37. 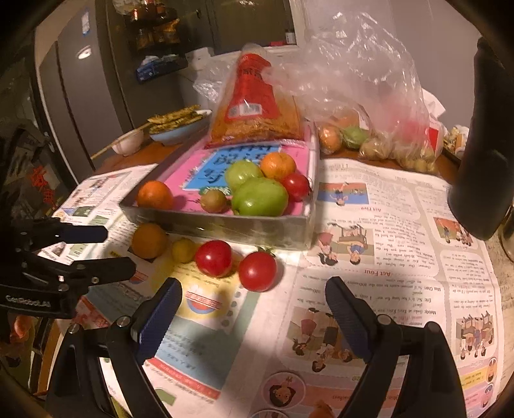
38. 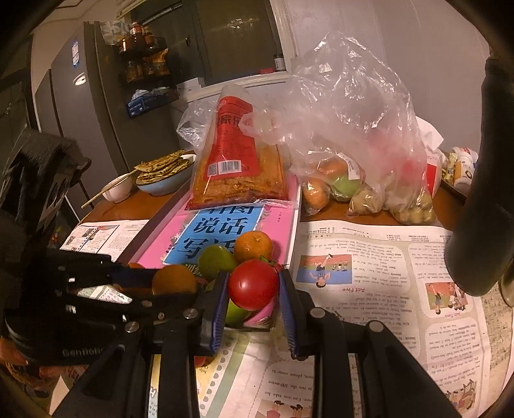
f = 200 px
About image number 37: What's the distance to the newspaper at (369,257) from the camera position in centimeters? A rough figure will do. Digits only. 15
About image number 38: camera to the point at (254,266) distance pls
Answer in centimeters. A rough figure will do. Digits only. 11
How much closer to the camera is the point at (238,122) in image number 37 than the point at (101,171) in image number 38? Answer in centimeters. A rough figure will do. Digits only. 51
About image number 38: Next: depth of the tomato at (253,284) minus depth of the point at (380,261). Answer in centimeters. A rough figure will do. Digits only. -9
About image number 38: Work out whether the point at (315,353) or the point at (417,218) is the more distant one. point at (417,218)
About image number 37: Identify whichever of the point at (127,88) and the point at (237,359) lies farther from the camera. point at (127,88)
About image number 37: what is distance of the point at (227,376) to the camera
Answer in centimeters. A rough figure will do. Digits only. 10
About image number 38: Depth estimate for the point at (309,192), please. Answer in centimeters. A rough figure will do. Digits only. 28
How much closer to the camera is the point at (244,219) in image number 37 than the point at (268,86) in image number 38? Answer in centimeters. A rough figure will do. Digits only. 87
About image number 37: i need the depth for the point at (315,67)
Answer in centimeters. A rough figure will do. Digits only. 23
